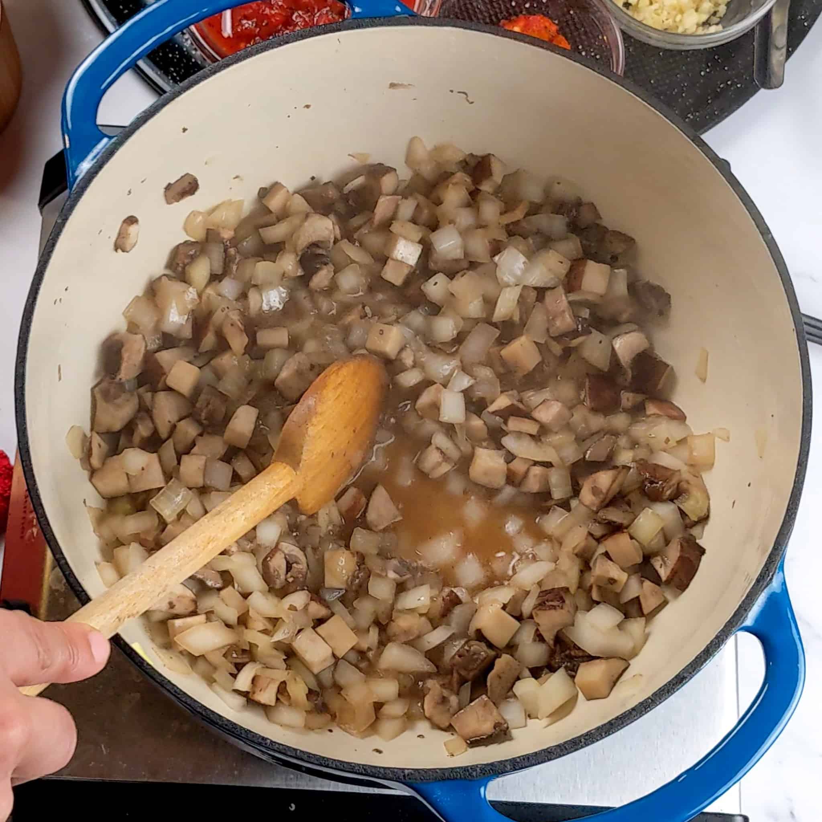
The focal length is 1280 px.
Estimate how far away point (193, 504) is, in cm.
51.4
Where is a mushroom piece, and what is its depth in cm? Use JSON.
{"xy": [679, 561], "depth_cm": 50.8}
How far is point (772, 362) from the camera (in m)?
0.49
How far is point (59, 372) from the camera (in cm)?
48.6
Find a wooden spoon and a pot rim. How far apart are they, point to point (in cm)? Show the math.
Wooden spoon: pixel (288, 475), depth ≈ 50.1 cm
Pot rim: pixel (457, 771), depth ≈ 43.4 cm
Difference across the image ≈ 11.6 cm
Depth difference = 50.1 - 43.4 = 6.7 cm
Straight-line distance = √(difference across the image² + depth difference²) = √(11.6² + 6.7²) = 13.4 cm
